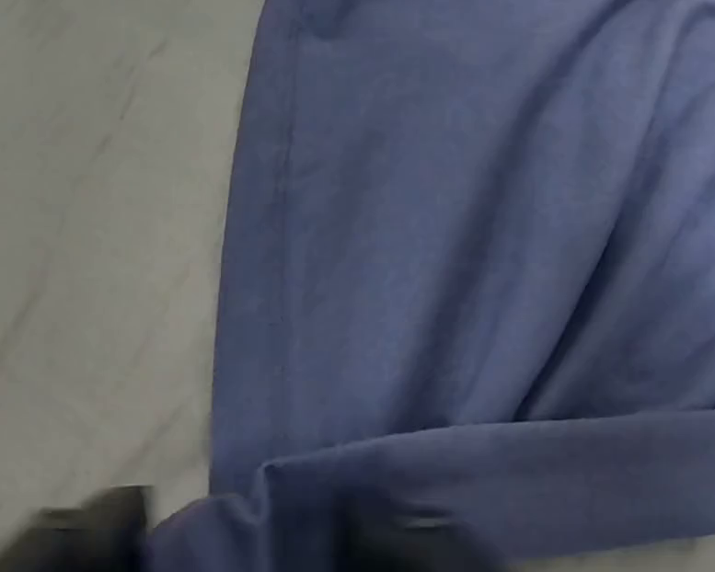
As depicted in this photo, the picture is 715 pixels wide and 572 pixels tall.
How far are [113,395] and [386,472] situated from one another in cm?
7.8

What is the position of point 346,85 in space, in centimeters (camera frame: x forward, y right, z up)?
(20.7, -0.2, 8.3)

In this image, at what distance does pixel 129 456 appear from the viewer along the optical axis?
12.3 centimetres

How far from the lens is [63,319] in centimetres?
13.8

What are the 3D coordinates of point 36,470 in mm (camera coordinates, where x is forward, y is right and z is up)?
(116, -83, -51)

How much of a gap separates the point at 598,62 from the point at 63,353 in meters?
0.267

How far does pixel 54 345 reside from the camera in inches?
5.27

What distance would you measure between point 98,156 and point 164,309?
0.235 feet

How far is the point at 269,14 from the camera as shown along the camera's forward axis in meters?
0.228

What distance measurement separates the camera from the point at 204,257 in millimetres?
157

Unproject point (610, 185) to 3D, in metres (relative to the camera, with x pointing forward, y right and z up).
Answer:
(0.187, 0.099, 0.037)

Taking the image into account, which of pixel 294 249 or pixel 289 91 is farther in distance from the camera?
pixel 289 91

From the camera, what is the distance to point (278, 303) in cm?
15.1

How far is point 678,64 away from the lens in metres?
0.242

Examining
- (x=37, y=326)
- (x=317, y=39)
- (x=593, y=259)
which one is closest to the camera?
(x=37, y=326)

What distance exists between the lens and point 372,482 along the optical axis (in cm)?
13.7

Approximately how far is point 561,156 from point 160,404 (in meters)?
0.169

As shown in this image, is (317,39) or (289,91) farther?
(317,39)

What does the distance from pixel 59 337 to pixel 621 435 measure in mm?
178

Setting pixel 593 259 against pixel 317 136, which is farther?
pixel 317 136

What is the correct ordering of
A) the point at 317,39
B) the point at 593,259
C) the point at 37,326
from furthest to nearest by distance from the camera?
the point at 317,39
the point at 593,259
the point at 37,326

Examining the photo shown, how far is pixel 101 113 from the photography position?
7.19 inches

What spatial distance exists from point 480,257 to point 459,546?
0.098m
